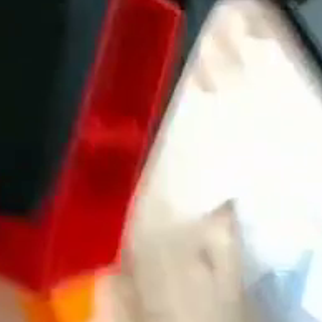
the red brick @ <108, 140> range from camera	0.118 m
point <213, 294> range from camera	0.374 m
point <125, 72> range from camera	0.121 m
point <291, 42> range from camera	0.670 m
